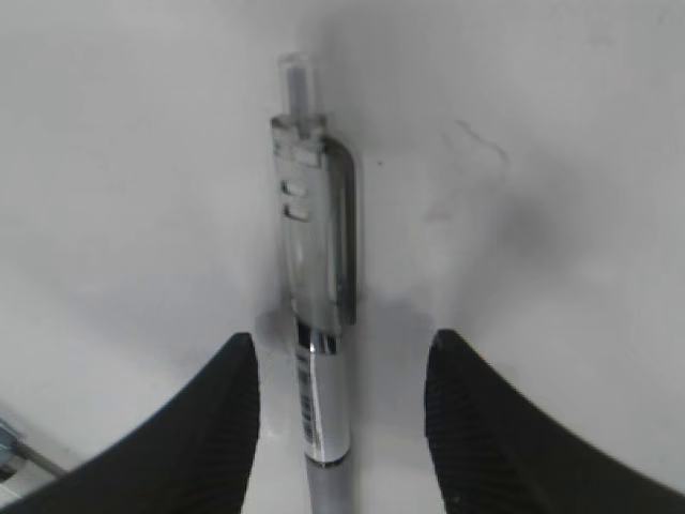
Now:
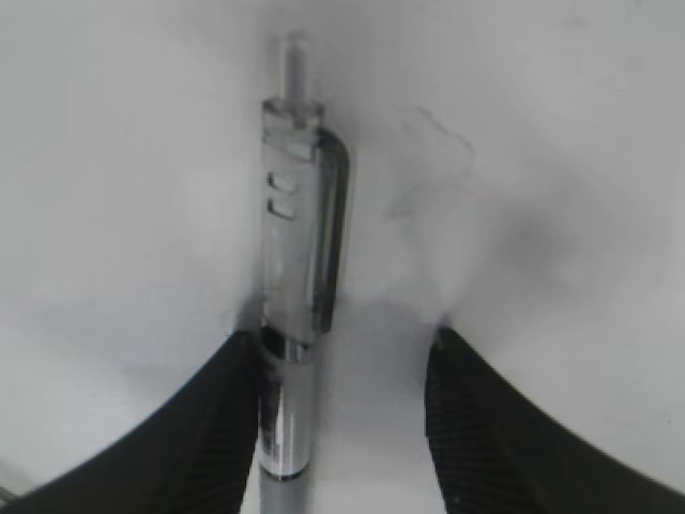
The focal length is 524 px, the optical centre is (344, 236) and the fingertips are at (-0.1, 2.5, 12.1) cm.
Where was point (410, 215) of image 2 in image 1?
[444, 217]
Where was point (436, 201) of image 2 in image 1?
[470, 205]
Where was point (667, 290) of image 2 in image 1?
out of view
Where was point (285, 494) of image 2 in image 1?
[329, 480]
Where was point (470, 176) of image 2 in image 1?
[503, 181]
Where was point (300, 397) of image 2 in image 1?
[332, 387]
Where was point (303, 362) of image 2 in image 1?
[331, 353]
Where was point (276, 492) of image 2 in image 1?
[322, 478]
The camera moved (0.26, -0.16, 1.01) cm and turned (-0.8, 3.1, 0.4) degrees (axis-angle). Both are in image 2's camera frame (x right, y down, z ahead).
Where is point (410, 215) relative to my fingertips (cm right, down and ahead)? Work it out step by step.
In image 1: (444, 217)
Lens distortion: small
Corrected for the turn = (444, 217) rotated by (0.8, -3.1, -0.4) degrees = (415, 209)
Parallax in y = 209 − 215 = -6 px, too small to triangulate
Depth by eye ≈ 10.5 cm
Right of the camera = (x − centre x) × depth / focal length = (410 − 344) × 10.5 / 524 = 1.3 cm
Down from the camera = (y − centre y) × depth / focal length = (215 − 236) × 10.5 / 524 = -0.4 cm
Offset = (right, down, depth) − fingertips = (1.3, -0.4, 10.5) − (-0.1, 2.5, 12.1) = (1.4, -2.9, -1.6) cm
Would the fingertips close on that exact spot? no
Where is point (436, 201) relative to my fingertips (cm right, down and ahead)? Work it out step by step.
In image 1: (470, 205)
Lens distortion: small
Corrected for the turn = (470, 205) rotated by (0.8, -3.1, -0.4) degrees = (440, 197)
Parallax in x = 440 − 436 = 4 px, too small to triangulate
Depth by eye ≈ 10.4 cm
Right of the camera = (x − centre x) × depth / focal length = (436 − 344) × 10.4 / 524 = 1.8 cm
Down from the camera = (y − centre y) × depth / focal length = (201 − 236) × 10.4 / 524 = -0.7 cm
Offset = (right, down, depth) − fingertips = (1.8, -0.7, 10.4) − (-0.1, 2.5, 12.1) = (1.9, -3.2, -1.7) cm
Would the fingertips close on that exact spot? no
